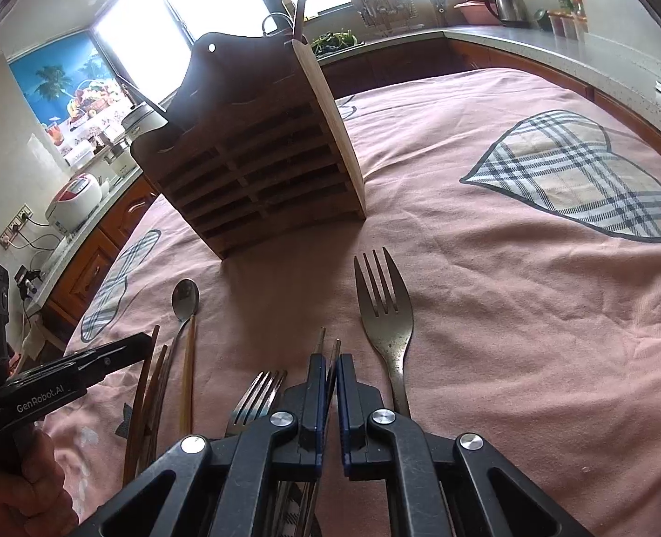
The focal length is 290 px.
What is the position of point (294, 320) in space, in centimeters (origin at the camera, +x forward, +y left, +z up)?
(17.1, 2.2, -3.2)

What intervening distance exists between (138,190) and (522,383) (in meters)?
1.435

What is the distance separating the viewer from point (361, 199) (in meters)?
0.214

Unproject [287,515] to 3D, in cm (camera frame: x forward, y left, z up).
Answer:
(9.3, 1.9, -11.2)

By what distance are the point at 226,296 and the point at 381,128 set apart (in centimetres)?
26.2

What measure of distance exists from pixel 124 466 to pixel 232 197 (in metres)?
0.223

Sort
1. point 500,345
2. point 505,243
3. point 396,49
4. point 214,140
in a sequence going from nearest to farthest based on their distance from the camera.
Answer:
point 500,345, point 505,243, point 214,140, point 396,49

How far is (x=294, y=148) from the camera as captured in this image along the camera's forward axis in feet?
0.574

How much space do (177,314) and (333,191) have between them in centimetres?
16.6

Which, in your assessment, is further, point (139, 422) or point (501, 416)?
point (139, 422)

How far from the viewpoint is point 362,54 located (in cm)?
95.9

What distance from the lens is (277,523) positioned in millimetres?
91

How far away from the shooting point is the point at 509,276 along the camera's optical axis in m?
0.133

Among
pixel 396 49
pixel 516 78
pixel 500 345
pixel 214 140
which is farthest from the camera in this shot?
pixel 396 49

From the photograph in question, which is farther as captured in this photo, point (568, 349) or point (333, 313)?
point (333, 313)

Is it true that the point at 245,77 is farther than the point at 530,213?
Yes

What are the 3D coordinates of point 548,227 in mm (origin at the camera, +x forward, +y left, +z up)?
(138, -134, 28)

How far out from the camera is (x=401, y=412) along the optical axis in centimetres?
10.8

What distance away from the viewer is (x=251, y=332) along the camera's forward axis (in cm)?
17.7

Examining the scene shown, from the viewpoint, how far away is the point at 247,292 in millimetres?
205

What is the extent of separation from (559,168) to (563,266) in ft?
0.343

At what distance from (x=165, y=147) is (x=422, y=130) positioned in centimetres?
25.3

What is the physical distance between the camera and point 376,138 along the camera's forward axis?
0.988ft
